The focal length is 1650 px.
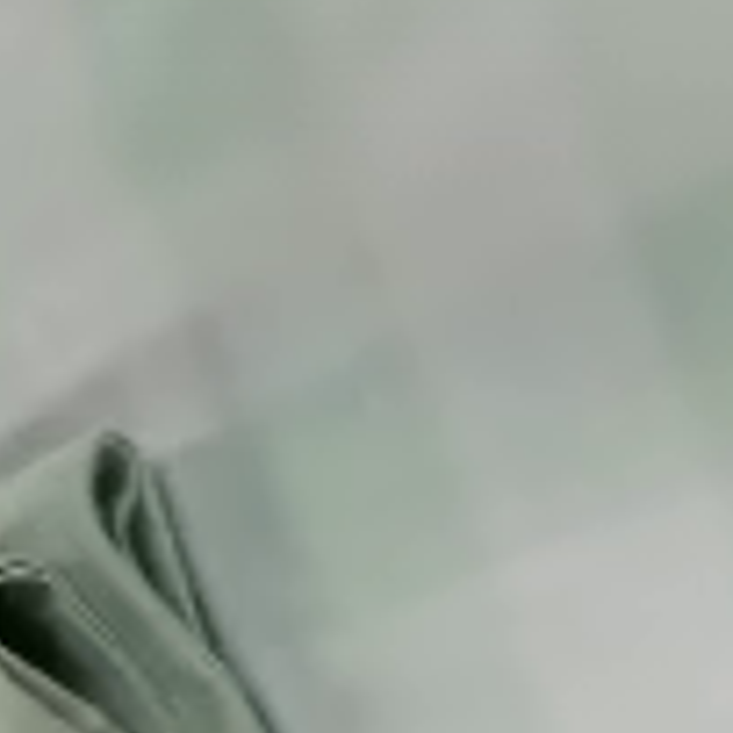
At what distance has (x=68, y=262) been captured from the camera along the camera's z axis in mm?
305

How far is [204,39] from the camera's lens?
28.0 cm

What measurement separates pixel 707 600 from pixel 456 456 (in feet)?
0.155

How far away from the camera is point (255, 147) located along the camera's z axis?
0.279 metres

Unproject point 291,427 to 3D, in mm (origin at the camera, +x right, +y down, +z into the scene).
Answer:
(-13, 10, 285)

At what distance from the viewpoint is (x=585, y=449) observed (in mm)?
254

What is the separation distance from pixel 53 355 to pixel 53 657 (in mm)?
59

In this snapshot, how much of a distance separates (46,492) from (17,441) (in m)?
0.012

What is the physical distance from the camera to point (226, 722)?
0.987 ft

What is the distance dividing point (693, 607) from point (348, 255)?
80 millimetres

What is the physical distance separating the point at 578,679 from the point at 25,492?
121 mm

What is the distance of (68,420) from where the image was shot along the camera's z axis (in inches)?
12.35

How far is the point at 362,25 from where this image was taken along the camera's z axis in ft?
0.866

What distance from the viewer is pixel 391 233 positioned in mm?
268

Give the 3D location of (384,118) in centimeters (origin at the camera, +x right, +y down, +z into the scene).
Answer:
(0.3, -3.8, 26.5)

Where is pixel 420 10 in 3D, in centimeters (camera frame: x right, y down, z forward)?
(0.8, -5.3, 25.8)

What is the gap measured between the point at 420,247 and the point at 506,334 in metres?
0.020

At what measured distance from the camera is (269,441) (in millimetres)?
288
